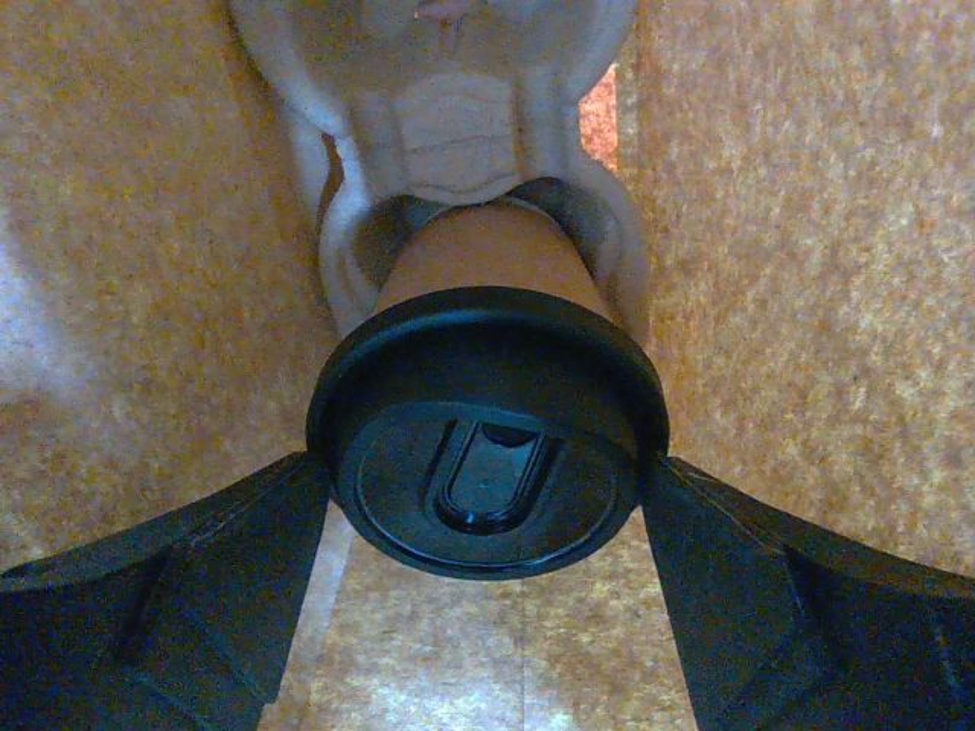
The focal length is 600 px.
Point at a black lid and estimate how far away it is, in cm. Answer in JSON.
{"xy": [485, 419], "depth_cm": 11.6}
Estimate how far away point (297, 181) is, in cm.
21.3
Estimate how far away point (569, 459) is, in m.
0.129
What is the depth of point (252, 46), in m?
0.176
